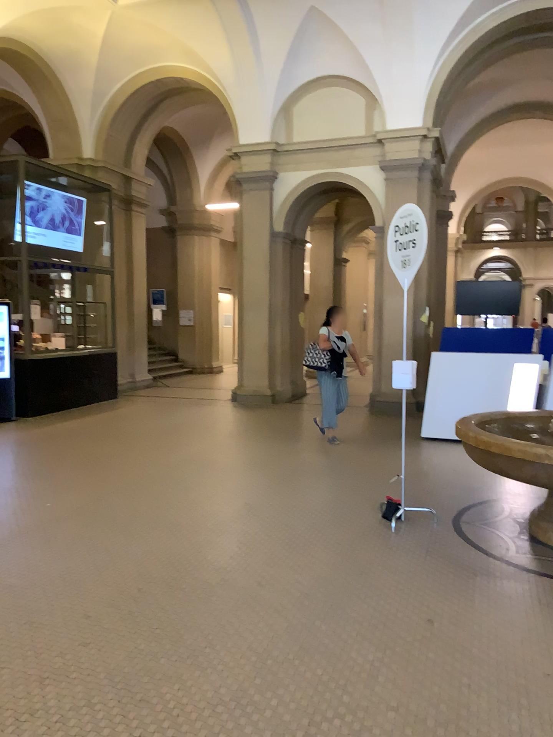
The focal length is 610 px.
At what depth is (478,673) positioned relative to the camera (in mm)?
2732

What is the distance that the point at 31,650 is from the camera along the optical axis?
9.43 feet

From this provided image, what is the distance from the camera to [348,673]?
2730 mm

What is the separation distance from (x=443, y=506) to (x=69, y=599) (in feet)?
9.46

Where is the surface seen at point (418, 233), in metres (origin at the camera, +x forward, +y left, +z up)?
(4.60, -1.07, 0.96)

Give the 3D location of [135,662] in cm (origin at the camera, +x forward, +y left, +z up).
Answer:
(279, 64, -138)

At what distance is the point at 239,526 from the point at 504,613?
77.0 inches

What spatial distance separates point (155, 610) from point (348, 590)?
1.09 meters

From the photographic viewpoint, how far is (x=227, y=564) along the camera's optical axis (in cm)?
387

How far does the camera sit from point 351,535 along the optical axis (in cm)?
436

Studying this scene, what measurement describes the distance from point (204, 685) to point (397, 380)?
8.72ft

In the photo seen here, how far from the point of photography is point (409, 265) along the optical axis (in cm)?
465

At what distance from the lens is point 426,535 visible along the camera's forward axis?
4.34 metres

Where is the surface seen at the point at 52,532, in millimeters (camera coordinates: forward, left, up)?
(4348, 1587, -1223)

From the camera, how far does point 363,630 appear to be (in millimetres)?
3088

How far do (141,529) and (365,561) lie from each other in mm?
1642

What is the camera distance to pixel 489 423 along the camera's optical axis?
4.37m
